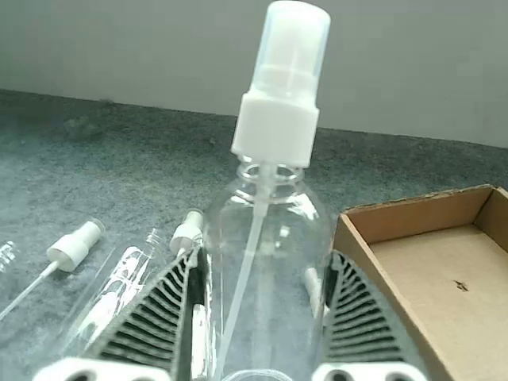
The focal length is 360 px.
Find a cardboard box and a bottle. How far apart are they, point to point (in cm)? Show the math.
Cardboard box: pixel (431, 250), depth ~ 30.2 cm
Bottle: pixel (135, 261), depth ~ 27.7 cm
Offset in the image plane ~ 24.0 cm
Depth offset = 30.2 - 27.7 = 2.5 cm
Straight-line distance = sqrt(offset in the image plane**2 + depth offset**2) = sqrt(24.0**2 + 2.5**2) = 24.1 cm
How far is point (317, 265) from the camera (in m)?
0.111
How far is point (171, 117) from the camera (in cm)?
46.0
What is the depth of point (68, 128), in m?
0.420
